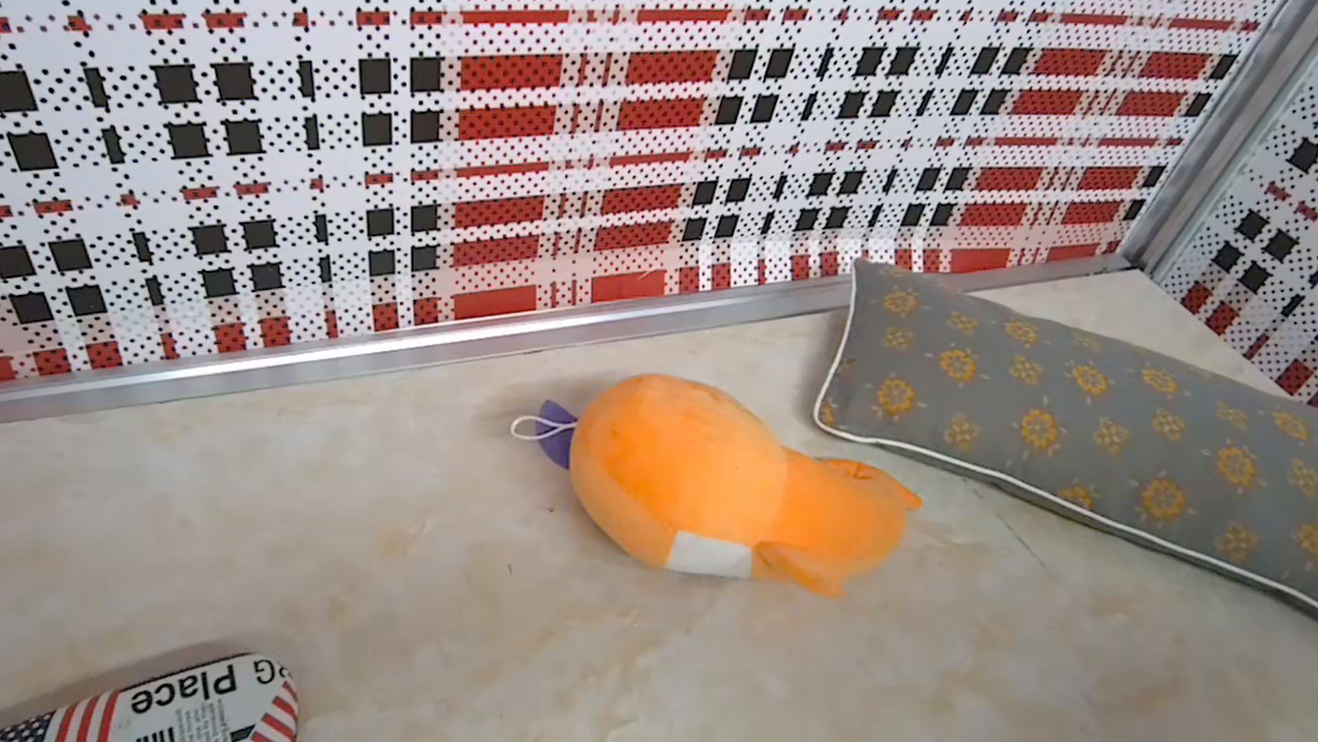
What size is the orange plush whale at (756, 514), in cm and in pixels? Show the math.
Real span: about 18.2 cm
Endpoints: (576, 424), (868, 570)
Span in the image = sqrt((868 - 576)^2 + (570 - 424)^2) = 326 px
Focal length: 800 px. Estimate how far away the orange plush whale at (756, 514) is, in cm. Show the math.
Distance = focal length * real span / span in the image = 800 * 18.2 / 326 = 44.7 cm
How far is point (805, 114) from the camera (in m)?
0.62
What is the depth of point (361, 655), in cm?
41.1
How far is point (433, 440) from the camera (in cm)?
51.4
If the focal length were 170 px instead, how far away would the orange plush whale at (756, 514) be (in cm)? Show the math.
Distance = focal length * real span / span in the image = 170 * 18.2 / 326 = 9.5 cm
